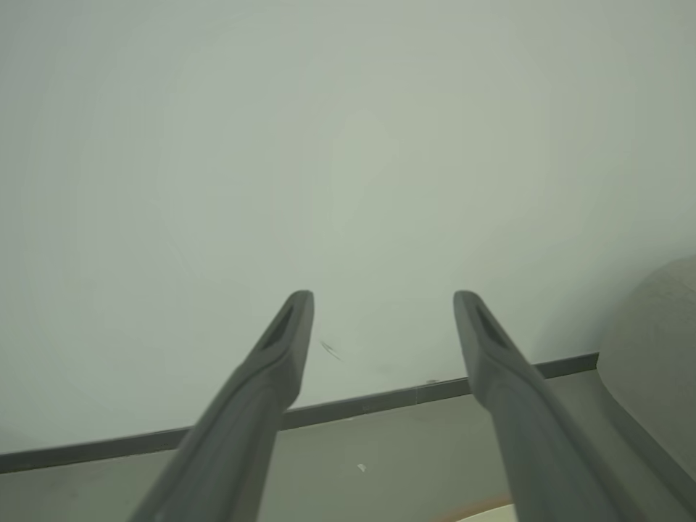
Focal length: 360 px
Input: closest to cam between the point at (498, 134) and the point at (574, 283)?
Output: The point at (498, 134).
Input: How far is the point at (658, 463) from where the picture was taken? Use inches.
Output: Approx. 18.0 inches.
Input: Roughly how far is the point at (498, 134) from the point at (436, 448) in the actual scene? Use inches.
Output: Approx. 20.2 inches.
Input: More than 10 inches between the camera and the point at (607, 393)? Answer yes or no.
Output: Yes.
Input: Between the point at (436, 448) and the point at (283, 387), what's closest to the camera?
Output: The point at (283, 387).
